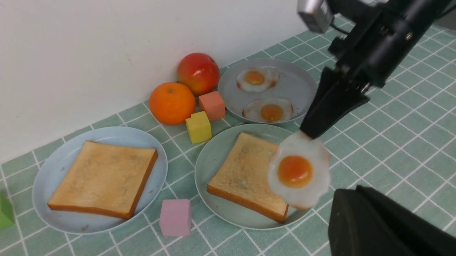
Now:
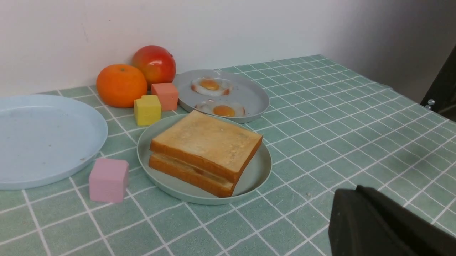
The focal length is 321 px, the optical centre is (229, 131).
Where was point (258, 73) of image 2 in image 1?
[305, 46]
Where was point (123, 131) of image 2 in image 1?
[180, 152]
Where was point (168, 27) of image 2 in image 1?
[206, 28]
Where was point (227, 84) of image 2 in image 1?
[272, 73]
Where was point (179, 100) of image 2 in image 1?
[226, 109]
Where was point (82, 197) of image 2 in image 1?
[157, 234]
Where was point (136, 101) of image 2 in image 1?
[187, 120]
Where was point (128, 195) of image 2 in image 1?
[194, 226]
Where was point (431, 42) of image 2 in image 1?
out of view
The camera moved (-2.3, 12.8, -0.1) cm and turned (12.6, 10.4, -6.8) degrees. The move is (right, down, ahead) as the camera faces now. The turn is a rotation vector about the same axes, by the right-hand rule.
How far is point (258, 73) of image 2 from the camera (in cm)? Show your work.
Match in image 1: (305, 46)
Lens distortion: small
Corrected for the turn = (305, 46) rotated by (-12.6, -10.4, 6.8) degrees = (249, 125)
Parallax in y = 125 - 73 = 52 px
Pixels from centre = 125 - 131 = -6 px
Depth = (focal length * move down - pixels from centre * move ahead) / parallax = (321 * 12.8 - (-6) * (-0.1)) / 52 = (4108.8 - 0.6) / 52 = 4108.2 / 52 = 79.0 cm
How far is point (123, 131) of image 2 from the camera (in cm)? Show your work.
Match in image 1: (180, 152)
Lens distortion: small
Corrected for the turn = (180, 152) rotated by (-12.6, -10.4, 6.8) degrees = (108, 218)
Parallax in y = 218 - 131 = 87 px
Pixels from centre = 218 - 131 = 87 px
Depth = (focal length * move down - pixels from centre * move ahead) / parallax = (321 * 12.8 - 87 * (-0.1)) / 87 = (4108.8 - (-8.7)) / 87 = 4117.5 / 87 = 47.3 cm
